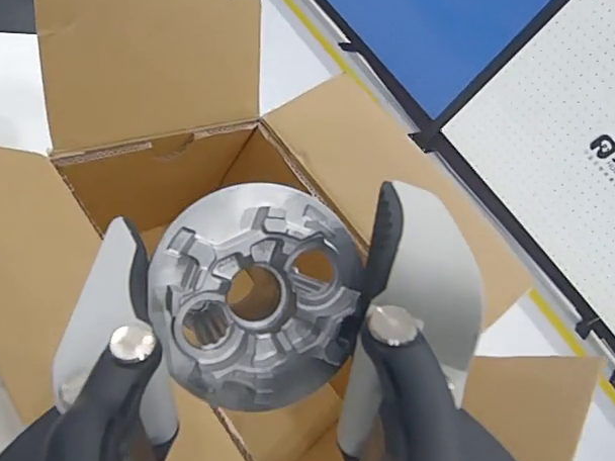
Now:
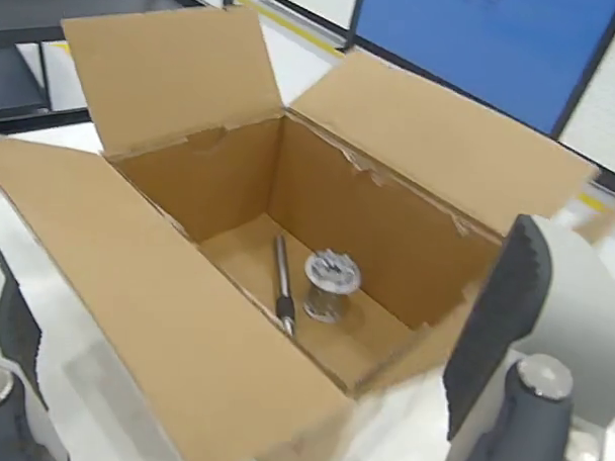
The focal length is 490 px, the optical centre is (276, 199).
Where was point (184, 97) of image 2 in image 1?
[160, 95]
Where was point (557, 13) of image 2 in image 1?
[477, 8]
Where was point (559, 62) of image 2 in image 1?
[463, 54]
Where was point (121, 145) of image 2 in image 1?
[75, 145]
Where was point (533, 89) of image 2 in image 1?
[433, 71]
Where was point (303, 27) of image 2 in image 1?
out of view
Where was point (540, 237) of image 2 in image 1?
moved
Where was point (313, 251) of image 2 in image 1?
hidden
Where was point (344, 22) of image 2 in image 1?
out of view
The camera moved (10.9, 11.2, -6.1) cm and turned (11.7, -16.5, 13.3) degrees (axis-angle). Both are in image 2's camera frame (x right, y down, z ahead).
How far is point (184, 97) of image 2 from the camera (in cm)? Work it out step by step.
Same point in image 1: (160, 95)
Lens distortion: small
With the camera's turn undone = (160, 95) rotated by (-11.7, 16.5, -13.3) degrees = (295, 210)
Disparity in y = 210 - 97 = 113 px
Pixels from centre = 210 - 199 = 11 px
Depth = (focal length · move down - pixels from centre · move ahead) / disparity = (490 · 11.2 - 11 · (-6.1)) / 113 = (5488 - (-67.1)) / 113 = 5555.1 / 113 = 49.2 cm
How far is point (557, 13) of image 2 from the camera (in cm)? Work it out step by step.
Same point in image 1: (477, 8)
Lens distortion: too large to triangulate
Depth by eye ≈ 206.0 cm
